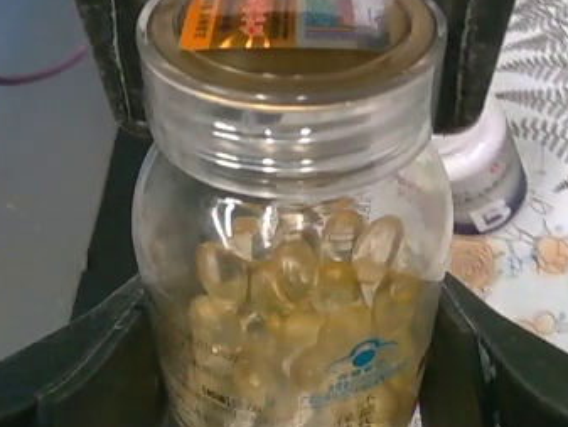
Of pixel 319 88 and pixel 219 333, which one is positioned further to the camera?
pixel 219 333

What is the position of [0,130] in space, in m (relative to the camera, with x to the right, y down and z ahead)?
(-0.235, -0.069, 0.553)

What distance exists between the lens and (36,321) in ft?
1.42

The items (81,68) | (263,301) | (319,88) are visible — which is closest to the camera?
(319,88)

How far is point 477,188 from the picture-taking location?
0.909 ft

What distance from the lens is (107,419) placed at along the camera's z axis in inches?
3.55

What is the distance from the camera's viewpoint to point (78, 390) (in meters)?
0.08

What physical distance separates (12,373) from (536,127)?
300mm

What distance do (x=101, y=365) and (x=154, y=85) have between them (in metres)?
0.04

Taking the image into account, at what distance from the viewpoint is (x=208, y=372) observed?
10.4 centimetres

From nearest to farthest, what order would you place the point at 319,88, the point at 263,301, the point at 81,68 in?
the point at 319,88
the point at 263,301
the point at 81,68

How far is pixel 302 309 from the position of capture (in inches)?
3.67

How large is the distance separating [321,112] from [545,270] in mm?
254

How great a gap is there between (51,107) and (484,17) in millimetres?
501

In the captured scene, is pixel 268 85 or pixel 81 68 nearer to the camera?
pixel 268 85

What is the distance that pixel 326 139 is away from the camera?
0.250ft

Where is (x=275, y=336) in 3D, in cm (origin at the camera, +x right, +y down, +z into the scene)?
(-0.1, 1.8, 9.6)

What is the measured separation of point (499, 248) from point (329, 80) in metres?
0.26

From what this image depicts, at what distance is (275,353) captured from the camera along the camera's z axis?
0.10 meters

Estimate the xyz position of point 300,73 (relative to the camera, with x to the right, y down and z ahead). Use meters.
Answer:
(0.002, -0.016, 0.074)

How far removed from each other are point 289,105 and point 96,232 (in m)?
0.39

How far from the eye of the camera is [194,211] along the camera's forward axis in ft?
0.30
